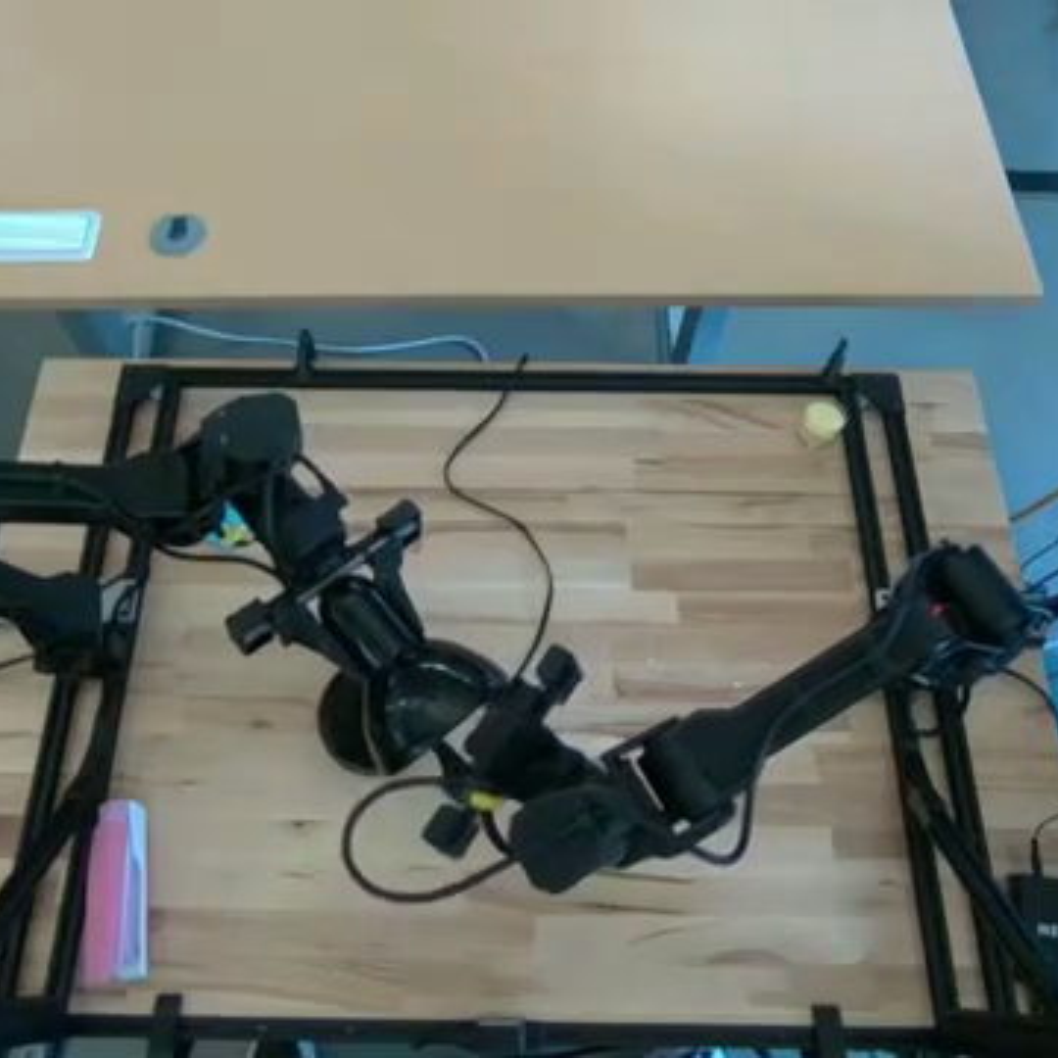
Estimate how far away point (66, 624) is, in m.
0.896
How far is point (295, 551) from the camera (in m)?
0.702
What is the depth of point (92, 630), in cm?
92.5
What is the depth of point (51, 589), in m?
0.902
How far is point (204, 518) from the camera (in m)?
0.747
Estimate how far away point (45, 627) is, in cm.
89.4
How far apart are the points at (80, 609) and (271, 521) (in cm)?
28.6
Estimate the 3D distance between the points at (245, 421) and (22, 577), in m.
0.319
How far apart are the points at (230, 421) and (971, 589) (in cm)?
56.2
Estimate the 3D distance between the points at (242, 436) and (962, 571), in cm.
54.3
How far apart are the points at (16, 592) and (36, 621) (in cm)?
4.5
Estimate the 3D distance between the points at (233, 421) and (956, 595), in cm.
55.3
